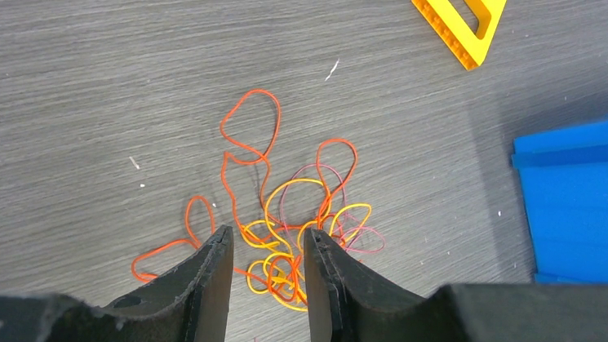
The side of the gripper that the blue bin at (569, 161) is on is the right.
The blue bin at (569, 161) lies ahead of the gripper tips, along the gripper axis, by 0.149 m.
